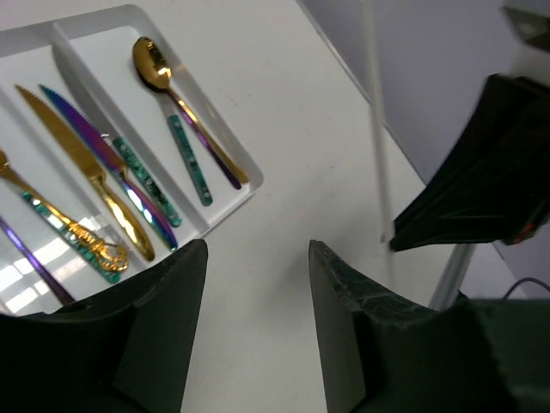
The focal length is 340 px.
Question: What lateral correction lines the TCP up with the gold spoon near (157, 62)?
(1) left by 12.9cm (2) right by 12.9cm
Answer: 1

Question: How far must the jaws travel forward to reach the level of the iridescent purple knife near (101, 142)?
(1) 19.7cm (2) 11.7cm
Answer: 1

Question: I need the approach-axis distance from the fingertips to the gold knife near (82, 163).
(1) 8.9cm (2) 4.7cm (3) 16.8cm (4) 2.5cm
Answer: 3

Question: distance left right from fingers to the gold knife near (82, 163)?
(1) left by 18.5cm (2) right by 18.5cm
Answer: 1

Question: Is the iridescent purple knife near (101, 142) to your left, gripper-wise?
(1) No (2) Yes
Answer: 2

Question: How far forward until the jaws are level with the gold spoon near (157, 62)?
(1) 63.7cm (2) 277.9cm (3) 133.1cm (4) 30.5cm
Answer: 4

